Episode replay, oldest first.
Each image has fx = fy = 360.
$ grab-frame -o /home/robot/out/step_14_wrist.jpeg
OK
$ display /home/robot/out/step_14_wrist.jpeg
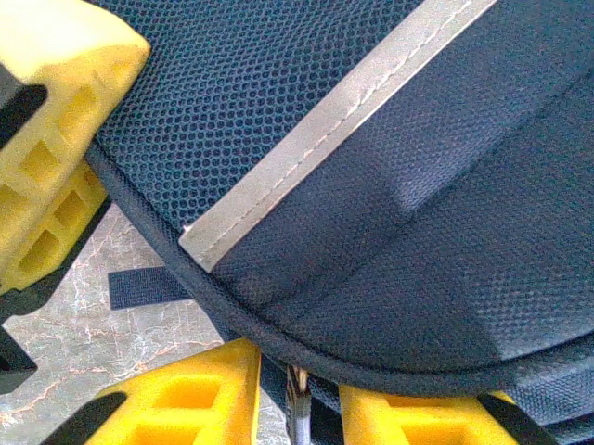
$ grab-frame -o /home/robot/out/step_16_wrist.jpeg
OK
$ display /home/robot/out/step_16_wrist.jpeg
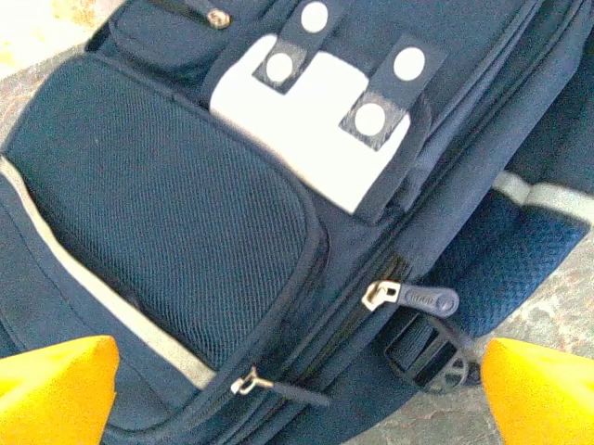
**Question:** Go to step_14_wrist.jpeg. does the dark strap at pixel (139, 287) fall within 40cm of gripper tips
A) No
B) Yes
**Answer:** B

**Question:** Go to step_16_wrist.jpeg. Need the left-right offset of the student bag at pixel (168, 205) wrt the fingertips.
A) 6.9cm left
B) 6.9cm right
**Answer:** A

